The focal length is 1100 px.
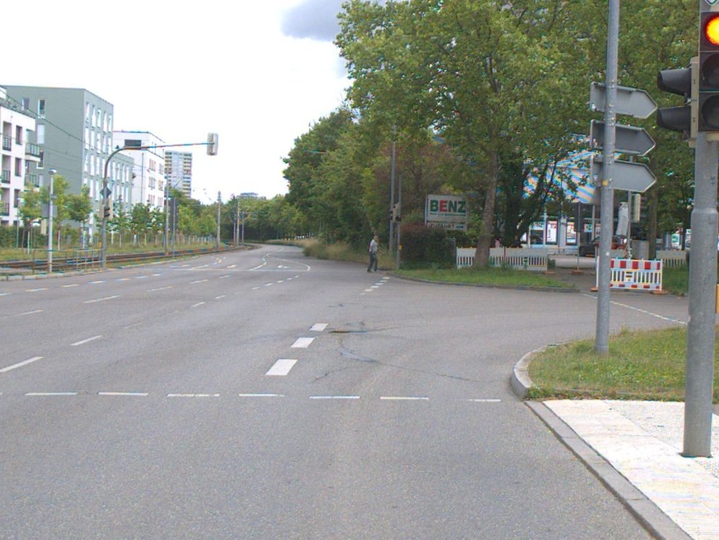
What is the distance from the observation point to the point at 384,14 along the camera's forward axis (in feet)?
144

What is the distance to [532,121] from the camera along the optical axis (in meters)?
41.9

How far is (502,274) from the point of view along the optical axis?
144 ft

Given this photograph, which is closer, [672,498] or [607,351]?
[672,498]

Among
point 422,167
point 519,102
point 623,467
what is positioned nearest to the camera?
point 623,467

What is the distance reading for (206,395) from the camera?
36.1 feet

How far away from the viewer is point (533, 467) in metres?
7.59

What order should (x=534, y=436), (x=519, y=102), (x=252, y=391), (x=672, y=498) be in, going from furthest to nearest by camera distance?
(x=519, y=102) → (x=252, y=391) → (x=534, y=436) → (x=672, y=498)

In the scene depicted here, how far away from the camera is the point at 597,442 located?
848 cm

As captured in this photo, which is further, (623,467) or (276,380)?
(276,380)

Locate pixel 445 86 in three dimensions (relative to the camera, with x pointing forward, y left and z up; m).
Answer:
(46.00, -3.62, 7.33)

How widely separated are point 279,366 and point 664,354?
5.09m

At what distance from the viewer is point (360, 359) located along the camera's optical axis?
14.4 metres

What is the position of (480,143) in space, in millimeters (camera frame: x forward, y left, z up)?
(46410, -5124, 5074)

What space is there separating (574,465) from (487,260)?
38716 mm

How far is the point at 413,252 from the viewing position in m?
53.4

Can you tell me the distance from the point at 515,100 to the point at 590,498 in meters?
38.3

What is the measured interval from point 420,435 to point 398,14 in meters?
36.5

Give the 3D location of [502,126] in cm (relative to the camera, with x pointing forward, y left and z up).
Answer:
(4381, -575, 549)

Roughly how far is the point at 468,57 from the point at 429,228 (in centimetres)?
1333

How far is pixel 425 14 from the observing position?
151 feet

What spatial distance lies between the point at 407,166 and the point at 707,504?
51.4 metres

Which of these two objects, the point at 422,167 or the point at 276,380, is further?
the point at 422,167
